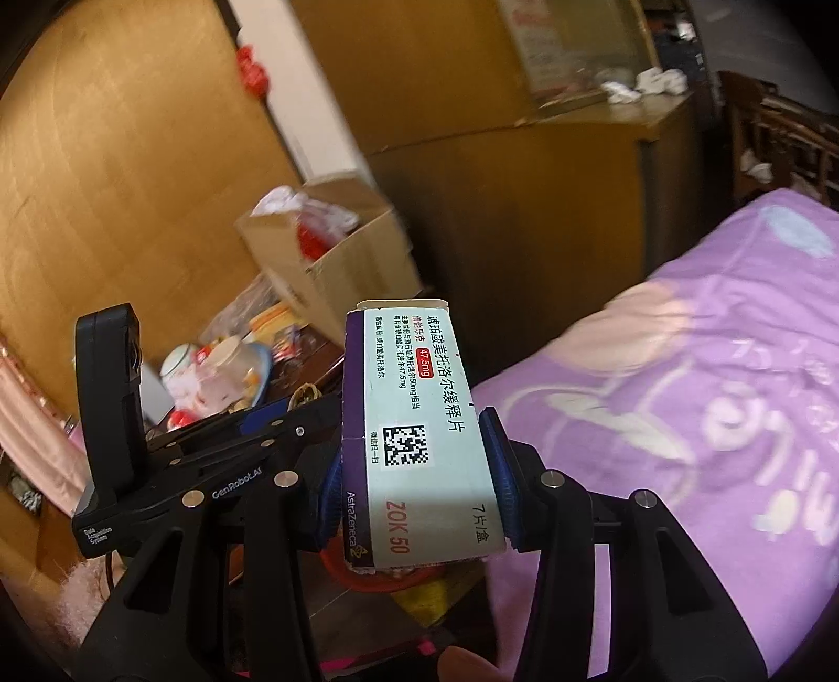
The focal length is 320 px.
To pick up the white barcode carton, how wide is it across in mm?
Around 43 mm.
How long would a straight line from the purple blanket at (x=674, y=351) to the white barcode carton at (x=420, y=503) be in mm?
Around 260 mm.
